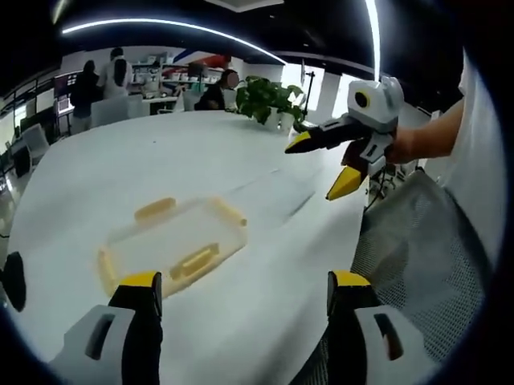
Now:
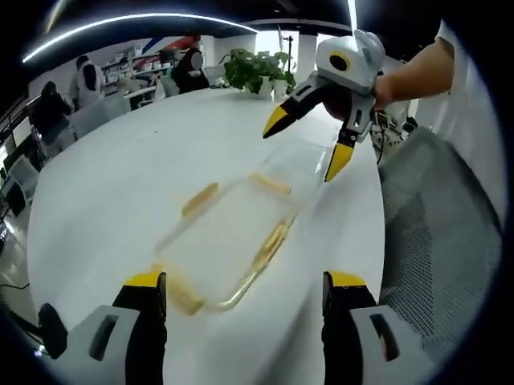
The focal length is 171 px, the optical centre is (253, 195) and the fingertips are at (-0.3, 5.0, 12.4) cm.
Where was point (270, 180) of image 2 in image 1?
[228, 207]
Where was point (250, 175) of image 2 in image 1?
[211, 198]
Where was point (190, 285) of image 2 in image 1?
[118, 277]
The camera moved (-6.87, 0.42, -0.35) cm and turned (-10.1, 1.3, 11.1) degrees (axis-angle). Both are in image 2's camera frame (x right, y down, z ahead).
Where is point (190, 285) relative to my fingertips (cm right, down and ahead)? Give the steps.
Match in image 1: (118, 277)
Lens distortion: too large to triangulate
Estimated depth ≈ 14.8 cm
Right of the camera ≈ -6.4 cm
Down from the camera ≈ 9.3 cm
From the fingertips = (right, down, depth) − fingertips = (-6.4, 9.3, 14.8) − (-0.3, 5.0, 12.4) = (-6.1, 4.3, 2.4) cm
Would the fingertips close on that exact spot? no
